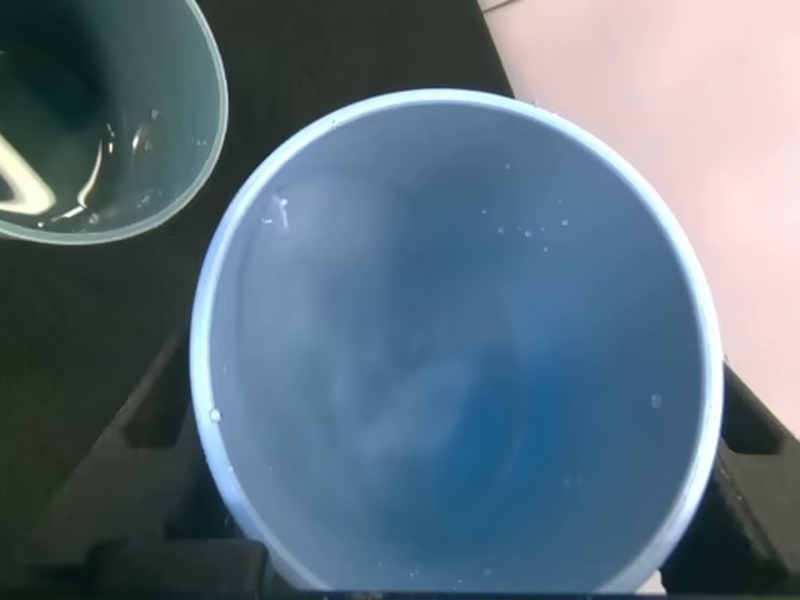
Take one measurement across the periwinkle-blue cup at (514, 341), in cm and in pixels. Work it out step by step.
Real span ≈ 7.2 cm
Edges: (190, 341), (719, 341)
Apparent span = 719 − 190 = 529 px
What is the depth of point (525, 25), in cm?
36.2
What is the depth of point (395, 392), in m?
0.12
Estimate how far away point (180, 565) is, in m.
0.06
